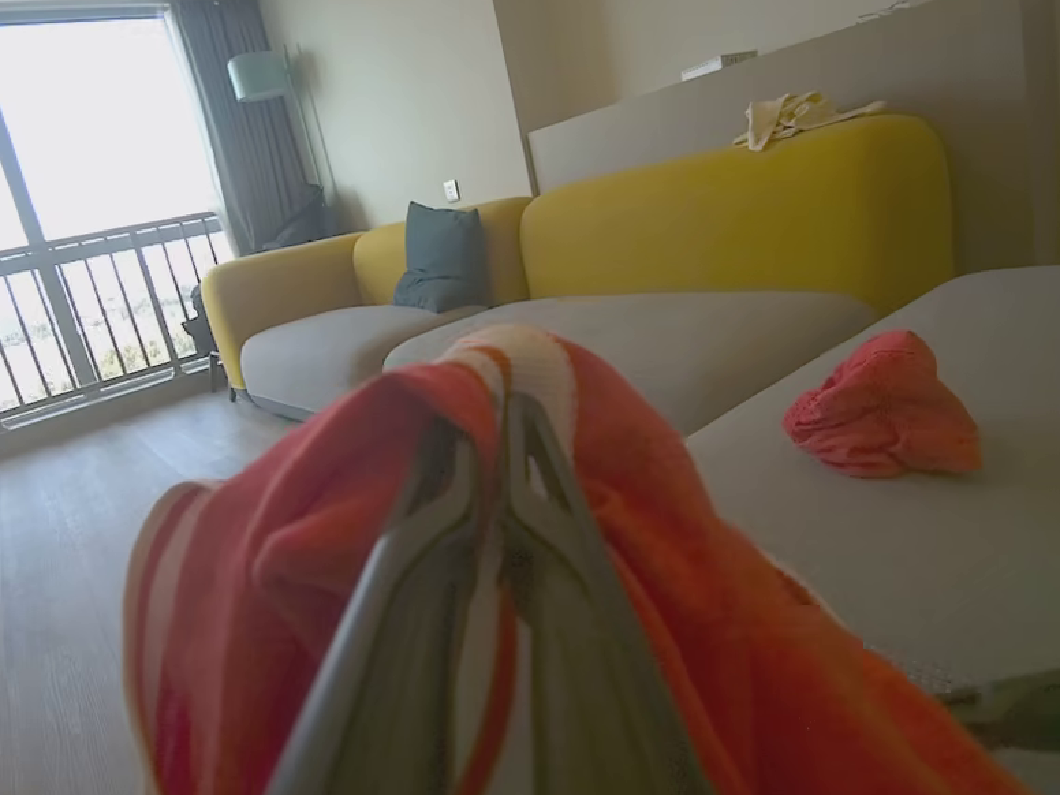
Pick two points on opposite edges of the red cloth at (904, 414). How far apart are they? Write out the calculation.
Real span ≈ 11.7 cm
Edge pixels: (826, 462), (948, 388)
Span in the image = √((948 - 826)² + (462 - 388)²) = 143 px
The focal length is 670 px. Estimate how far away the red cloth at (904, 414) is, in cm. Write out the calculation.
Depth = focal length · real span / span in the image = 670 · 11.7 / 143 = 54.8 cm
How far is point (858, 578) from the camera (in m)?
0.478
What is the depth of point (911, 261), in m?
1.262
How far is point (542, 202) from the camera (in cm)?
197.6
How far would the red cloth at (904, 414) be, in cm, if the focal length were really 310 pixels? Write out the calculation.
Depth = focal length · real span / span in the image = 310 · 11.7 / 143 = 25.4 cm
